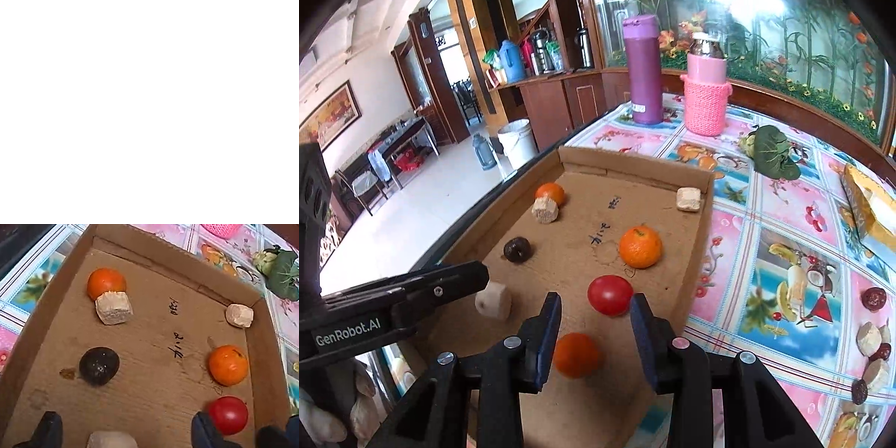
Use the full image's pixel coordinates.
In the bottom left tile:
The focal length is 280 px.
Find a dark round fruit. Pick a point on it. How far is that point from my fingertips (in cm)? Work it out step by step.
Where the fingertips would meet: at (127, 416), depth ≈ 13.1 cm
Dark round fruit: at (100, 366), depth ≈ 17.9 cm
Ahead = object depth - fingertip depth = 17.9 - 13.1 = 4.8 cm
Right of the fingertips ≈ -1.7 cm
Down from the fingertips ≈ -2.0 cm
Straight-line distance = sqrt(ahead^2 + right^2 + down^2) = sqrt(4.8^2 + (-1.7)^2 + (-2.0)^2) = 5.5 cm
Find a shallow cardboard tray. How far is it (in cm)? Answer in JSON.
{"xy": [261, 328], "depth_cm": 27.5}
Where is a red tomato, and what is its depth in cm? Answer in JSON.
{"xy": [229, 415], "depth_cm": 18.8}
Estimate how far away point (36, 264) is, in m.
0.240
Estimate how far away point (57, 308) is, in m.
0.216
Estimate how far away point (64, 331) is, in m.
0.208
